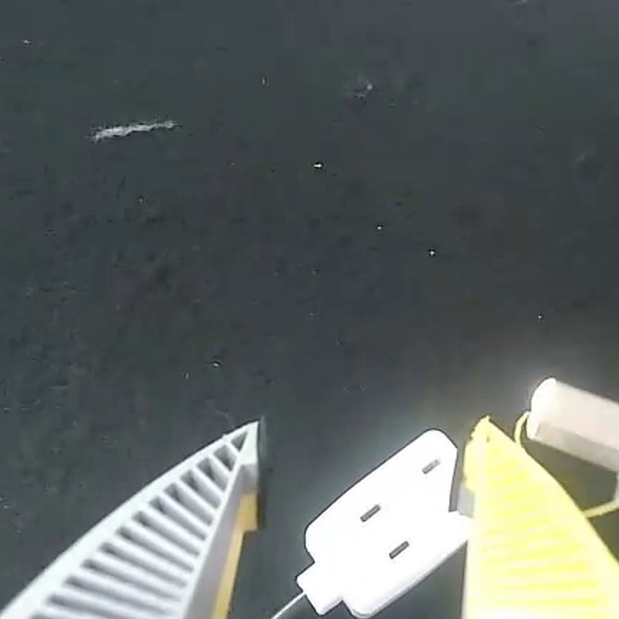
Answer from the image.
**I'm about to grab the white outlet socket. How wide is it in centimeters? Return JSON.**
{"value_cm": 2.9}

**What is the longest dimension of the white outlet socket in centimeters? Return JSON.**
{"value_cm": 4.9}

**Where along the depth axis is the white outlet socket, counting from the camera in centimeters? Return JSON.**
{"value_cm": 17.3}

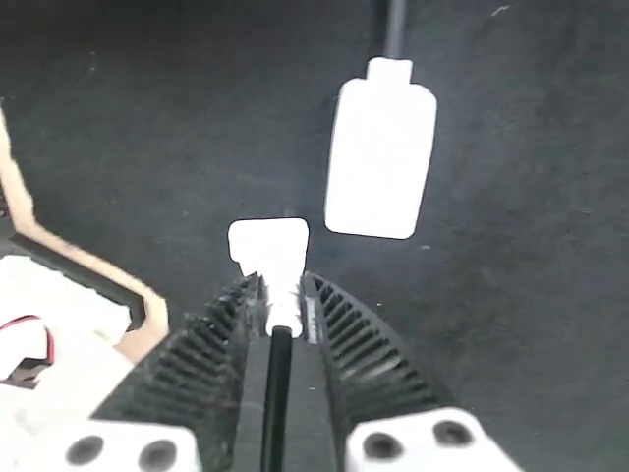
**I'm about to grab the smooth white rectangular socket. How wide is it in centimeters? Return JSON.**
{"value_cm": 3.1}

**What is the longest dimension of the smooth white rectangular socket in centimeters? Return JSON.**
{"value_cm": 5.6}

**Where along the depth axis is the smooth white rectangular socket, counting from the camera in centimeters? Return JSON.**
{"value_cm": 14.0}

